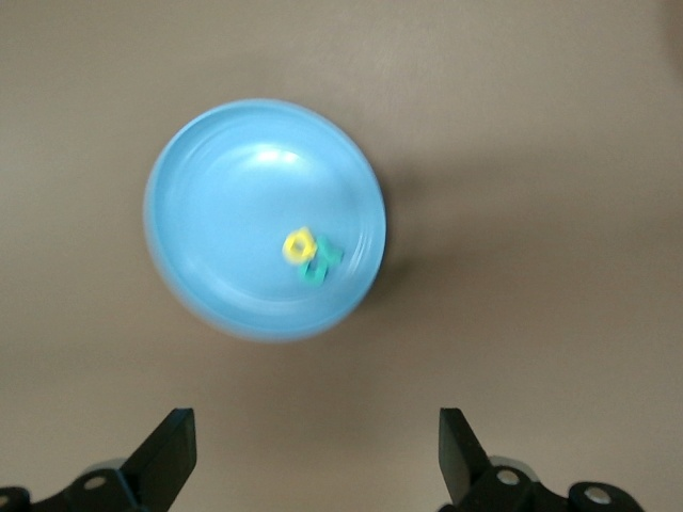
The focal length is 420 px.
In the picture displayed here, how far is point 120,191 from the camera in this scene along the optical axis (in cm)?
35.7

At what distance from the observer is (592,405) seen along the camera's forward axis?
0.39 metres

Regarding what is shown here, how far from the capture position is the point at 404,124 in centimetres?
32.5

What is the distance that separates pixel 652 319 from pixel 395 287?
229mm

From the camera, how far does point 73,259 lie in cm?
38.0

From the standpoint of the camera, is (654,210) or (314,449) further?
(314,449)

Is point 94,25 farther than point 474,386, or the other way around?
point 474,386

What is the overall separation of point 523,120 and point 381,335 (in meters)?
0.22

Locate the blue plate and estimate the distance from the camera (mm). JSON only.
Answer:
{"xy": [229, 202], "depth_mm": 350}

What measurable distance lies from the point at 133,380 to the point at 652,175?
1.656 feet

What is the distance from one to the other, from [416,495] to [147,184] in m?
0.41

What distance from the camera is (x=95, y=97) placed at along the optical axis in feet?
1.09

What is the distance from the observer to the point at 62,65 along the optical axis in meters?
0.33

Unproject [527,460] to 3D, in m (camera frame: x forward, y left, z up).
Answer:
(0.417, -0.186, -0.203)

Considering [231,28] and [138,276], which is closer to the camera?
[231,28]

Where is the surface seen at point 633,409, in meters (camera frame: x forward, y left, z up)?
(0.391, -0.275, -0.142)

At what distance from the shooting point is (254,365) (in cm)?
40.3

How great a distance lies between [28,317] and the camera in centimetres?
40.3
